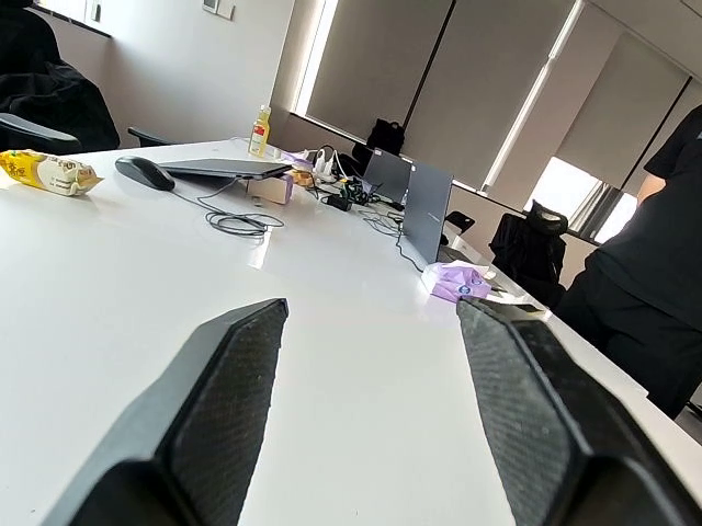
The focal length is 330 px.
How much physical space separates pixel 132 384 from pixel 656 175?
48.84 inches

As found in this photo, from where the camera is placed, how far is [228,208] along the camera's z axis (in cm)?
66.6

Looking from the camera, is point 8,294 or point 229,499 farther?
point 8,294

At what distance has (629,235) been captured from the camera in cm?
88.0

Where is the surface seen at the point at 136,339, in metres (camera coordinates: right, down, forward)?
(-0.189, 0.045, 0.278)

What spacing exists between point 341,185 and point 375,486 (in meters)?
1.259

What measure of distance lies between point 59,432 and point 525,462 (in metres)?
0.250

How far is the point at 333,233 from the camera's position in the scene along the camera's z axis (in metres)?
0.804

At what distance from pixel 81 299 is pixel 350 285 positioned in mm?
352

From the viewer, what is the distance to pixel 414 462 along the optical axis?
10.97 inches

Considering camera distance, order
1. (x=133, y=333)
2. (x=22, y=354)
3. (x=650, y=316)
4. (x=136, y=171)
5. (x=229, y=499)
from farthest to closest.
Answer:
(x=650, y=316) > (x=136, y=171) > (x=133, y=333) > (x=22, y=354) > (x=229, y=499)

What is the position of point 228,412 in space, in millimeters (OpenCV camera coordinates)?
(-26, 25, 65)

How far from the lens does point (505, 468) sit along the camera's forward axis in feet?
0.228

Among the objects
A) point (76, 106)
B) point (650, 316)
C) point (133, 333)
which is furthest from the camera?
point (76, 106)

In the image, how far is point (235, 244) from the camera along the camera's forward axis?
52.4cm

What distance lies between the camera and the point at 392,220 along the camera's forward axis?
127.1 cm

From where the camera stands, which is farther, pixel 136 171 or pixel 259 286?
pixel 136 171

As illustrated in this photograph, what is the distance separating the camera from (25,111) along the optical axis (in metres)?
1.016

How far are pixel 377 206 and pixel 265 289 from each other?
108.8 cm

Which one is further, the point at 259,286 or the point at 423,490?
the point at 259,286

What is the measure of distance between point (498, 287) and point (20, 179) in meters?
1.003

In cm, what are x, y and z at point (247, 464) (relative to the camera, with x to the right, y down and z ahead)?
(-2.5, 3.9, 7.2)

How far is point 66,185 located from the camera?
1.436ft
